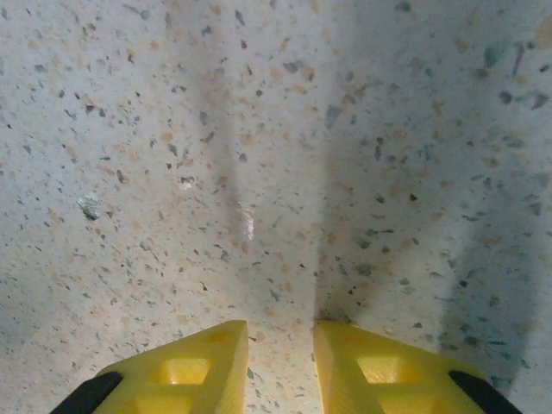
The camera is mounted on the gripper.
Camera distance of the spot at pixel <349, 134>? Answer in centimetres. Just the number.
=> 6.6
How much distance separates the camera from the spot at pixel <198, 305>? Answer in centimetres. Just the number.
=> 10.5
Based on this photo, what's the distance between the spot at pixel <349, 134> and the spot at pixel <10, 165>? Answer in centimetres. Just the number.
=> 10.9
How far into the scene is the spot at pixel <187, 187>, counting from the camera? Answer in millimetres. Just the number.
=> 86
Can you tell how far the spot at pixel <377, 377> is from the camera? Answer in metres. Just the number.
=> 0.072
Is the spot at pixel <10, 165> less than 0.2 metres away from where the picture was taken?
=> Yep.
